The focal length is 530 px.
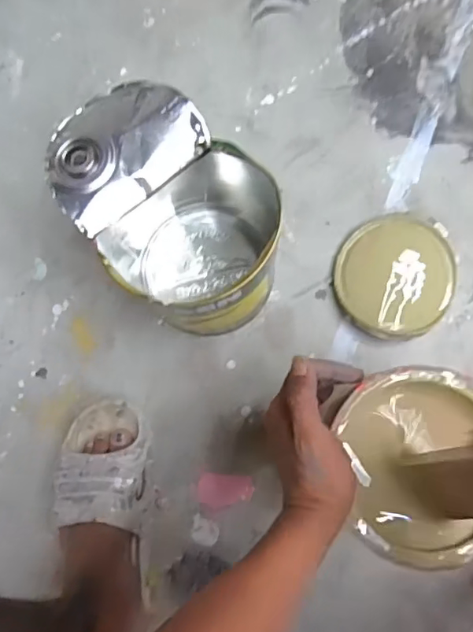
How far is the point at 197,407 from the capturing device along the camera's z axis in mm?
652

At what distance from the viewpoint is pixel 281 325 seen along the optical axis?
668 millimetres

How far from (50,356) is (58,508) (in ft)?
0.617

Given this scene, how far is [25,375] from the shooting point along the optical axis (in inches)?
26.31

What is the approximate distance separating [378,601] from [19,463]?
1.501 ft

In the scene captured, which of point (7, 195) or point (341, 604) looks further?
point (7, 195)

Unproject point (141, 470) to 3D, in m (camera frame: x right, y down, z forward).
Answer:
(-0.107, 0.174, 0.595)

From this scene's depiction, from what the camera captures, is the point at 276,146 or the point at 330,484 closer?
the point at 330,484

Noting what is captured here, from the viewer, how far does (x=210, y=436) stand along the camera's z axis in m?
0.646

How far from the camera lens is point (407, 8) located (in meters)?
0.717

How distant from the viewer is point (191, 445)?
0.649 meters

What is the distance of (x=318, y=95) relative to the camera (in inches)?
27.92

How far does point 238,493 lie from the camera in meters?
0.633

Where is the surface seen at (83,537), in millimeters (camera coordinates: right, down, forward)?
(-164, 238, 567)

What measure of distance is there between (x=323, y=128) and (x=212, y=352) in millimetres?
329

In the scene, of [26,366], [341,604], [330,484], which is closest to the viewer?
[330,484]

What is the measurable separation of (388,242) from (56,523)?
1.698 feet

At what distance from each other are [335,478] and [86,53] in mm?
651

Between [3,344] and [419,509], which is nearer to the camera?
[419,509]

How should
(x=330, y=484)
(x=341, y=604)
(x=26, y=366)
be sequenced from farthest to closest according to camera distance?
(x=26, y=366), (x=341, y=604), (x=330, y=484)

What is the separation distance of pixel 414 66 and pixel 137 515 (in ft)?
2.188

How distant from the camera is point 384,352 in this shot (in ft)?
2.158

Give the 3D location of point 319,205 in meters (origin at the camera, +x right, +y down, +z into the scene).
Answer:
(0.108, -0.143, 0.687)
